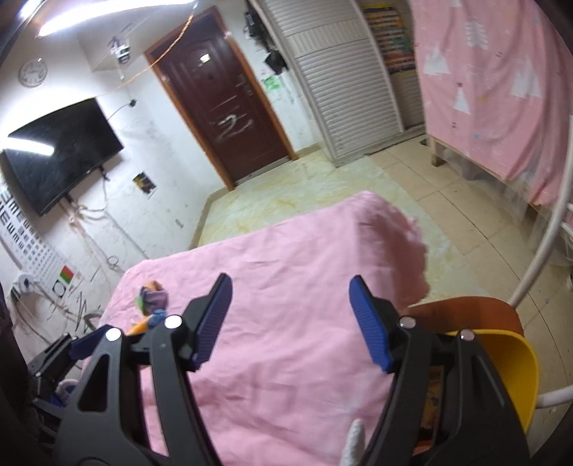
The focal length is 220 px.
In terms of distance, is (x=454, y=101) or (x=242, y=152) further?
(x=242, y=152)

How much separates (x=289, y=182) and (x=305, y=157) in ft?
1.631

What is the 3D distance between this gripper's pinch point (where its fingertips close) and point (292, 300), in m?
0.085

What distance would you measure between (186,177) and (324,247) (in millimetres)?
2454

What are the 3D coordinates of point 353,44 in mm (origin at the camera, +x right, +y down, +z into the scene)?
(505, -1450, 1261)

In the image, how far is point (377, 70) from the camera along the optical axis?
140.2 cm

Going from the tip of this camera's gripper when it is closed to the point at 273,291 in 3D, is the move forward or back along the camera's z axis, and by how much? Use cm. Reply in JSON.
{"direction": "forward", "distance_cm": 9.6}

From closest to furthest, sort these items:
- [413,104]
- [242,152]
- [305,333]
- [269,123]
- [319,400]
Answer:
1. [319,400]
2. [305,333]
3. [413,104]
4. [269,123]
5. [242,152]

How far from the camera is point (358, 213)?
0.250 m

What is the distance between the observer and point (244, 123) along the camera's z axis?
220.6 cm

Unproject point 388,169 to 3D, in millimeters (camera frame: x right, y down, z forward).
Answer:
(773, -444, 1583)

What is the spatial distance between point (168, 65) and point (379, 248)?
8.764 ft

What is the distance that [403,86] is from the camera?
151.7 centimetres

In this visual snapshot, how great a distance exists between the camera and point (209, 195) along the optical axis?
2.633 metres

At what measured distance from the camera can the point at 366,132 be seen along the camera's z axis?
1.752 metres

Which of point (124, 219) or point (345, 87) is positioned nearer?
point (124, 219)

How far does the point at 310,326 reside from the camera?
0.578 feet

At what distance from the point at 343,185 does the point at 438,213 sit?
2.603ft

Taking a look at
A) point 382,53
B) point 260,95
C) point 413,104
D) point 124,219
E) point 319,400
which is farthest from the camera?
point 260,95

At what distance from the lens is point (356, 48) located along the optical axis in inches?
50.65

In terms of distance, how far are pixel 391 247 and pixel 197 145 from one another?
2.507 meters

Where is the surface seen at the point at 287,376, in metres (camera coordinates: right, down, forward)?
(-0.003, 0.117, 0.142)

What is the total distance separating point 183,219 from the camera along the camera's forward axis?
6.397ft

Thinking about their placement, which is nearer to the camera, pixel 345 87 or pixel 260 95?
pixel 345 87

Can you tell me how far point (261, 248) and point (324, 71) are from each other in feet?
5.584

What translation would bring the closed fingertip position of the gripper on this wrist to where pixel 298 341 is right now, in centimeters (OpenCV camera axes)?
(0.5, 6.2, 4.0)

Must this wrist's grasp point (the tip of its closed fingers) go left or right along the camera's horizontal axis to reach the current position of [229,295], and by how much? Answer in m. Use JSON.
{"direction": "left", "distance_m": 0.033}
